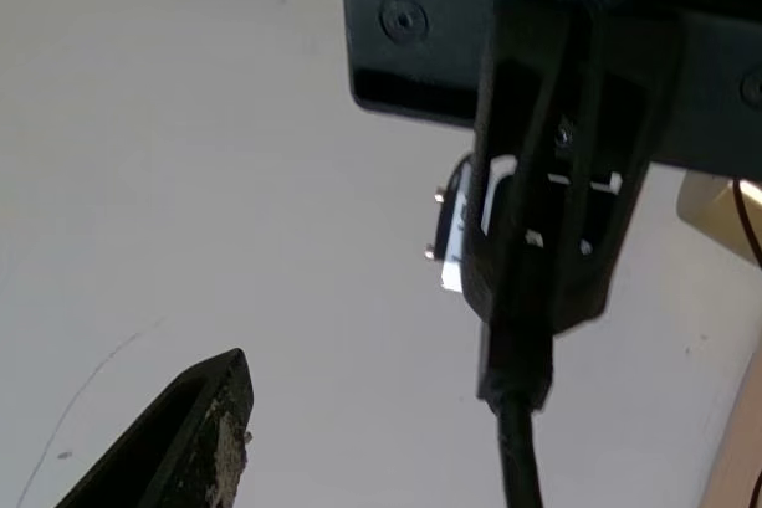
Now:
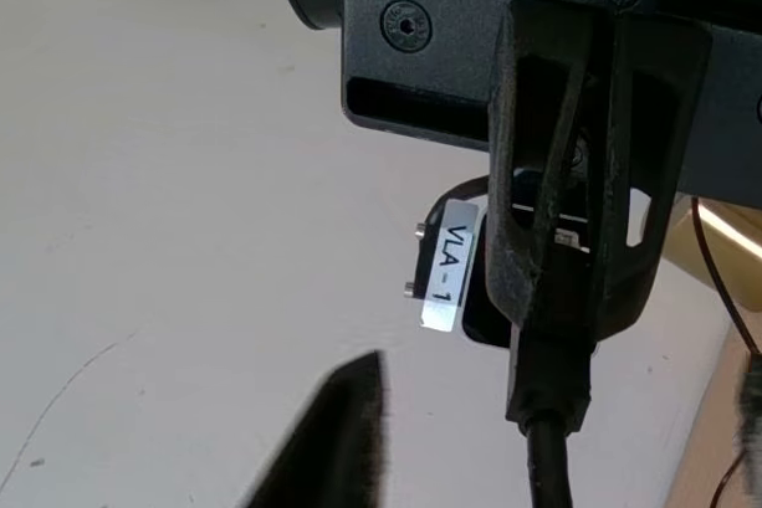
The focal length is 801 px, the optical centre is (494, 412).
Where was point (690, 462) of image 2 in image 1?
[731, 446]
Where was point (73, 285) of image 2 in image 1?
[98, 274]
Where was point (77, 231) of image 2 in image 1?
[101, 219]
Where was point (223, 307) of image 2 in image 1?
[248, 294]
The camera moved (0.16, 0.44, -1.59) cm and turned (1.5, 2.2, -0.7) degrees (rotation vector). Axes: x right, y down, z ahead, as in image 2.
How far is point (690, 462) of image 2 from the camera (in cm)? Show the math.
Match in image 1: (731, 446)
Lens distortion: small
With the camera's turn undone = (731, 446) rotated by (-1.5, -2.2, 0.7) degrees = (698, 469)
Disparity in x = 698 - 690 = 8 px, too small to triangulate
Depth ~ 59.3 cm
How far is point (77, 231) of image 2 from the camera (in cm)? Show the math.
Match in image 1: (101, 219)
Lens distortion: small
With the camera's turn undone = (101, 219) rotated by (-1.5, -2.2, 0.7) degrees = (67, 232)
Disparity in x = 67 - 77 = -10 px
Pixels from centre = 67 - 494 = -427 px
Depth = (focal length * move right - pixels from centre * move ahead) / disparity = (801 * 0.16 - (-427) * (-1.59)) / (-10) = (128.16 - 678.93) / (-10) = -550.77 / (-10) = 55.1 cm
